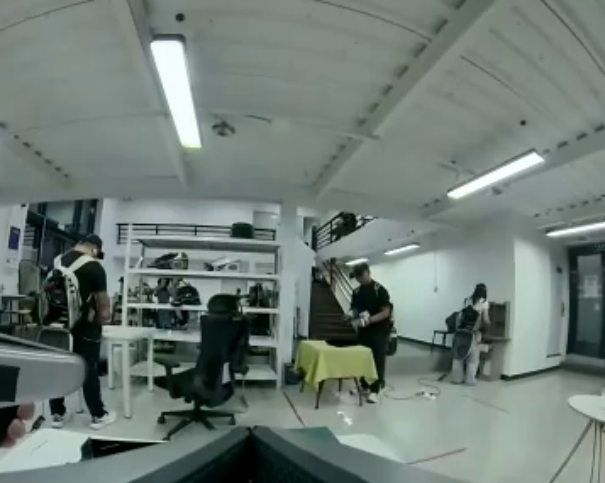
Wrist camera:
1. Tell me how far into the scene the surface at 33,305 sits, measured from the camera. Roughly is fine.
Roughly 340 cm.
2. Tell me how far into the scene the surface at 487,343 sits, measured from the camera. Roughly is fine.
Roughly 380 cm.
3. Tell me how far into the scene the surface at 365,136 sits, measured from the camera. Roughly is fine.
Roughly 249 cm.
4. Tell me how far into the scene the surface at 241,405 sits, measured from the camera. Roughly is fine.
Roughly 217 cm.
